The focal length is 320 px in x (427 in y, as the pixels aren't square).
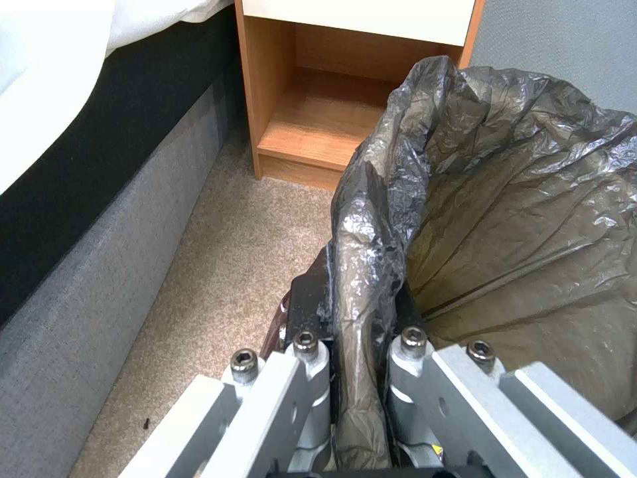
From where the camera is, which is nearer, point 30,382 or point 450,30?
point 30,382

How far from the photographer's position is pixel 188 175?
66.0 centimetres

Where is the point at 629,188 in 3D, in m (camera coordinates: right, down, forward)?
(0.173, -0.022, 0.177)

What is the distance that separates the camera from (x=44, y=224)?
358mm

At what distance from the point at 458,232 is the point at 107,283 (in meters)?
0.467

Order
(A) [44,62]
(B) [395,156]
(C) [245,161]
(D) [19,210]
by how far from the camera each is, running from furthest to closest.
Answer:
(C) [245,161] > (D) [19,210] > (A) [44,62] > (B) [395,156]

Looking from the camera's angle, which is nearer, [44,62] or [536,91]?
[536,91]

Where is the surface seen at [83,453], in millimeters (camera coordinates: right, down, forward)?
(-336, 228, 457)

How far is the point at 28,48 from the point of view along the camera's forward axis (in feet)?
0.820

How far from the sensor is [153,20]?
408 mm

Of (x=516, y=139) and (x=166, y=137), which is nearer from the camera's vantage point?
(x=516, y=139)

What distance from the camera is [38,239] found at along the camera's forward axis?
0.356 metres

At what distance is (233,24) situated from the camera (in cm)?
64.3

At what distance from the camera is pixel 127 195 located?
0.480 m

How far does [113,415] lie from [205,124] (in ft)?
1.498

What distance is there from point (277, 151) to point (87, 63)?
46.1cm

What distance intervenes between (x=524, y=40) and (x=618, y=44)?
181 millimetres

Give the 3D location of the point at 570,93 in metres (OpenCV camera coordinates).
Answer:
(0.143, -0.062, 0.180)

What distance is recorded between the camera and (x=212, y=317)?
57.6 cm

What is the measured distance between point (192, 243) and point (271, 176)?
0.219 m

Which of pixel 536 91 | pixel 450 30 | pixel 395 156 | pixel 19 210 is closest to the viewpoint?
pixel 395 156

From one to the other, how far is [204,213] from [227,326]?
22.8 centimetres

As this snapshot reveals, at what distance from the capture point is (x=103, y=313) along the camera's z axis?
460 millimetres
